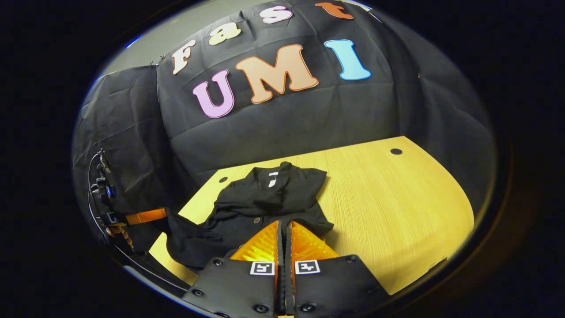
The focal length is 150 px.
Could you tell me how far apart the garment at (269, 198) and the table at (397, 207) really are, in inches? 13.7 inches
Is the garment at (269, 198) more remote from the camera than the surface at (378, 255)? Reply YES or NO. YES
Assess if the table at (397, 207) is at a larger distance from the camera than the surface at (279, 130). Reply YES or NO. NO
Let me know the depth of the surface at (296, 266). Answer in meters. 0.065 meters
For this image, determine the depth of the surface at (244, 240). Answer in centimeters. 32.9 centimeters
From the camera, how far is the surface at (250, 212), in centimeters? 41.6 centimeters
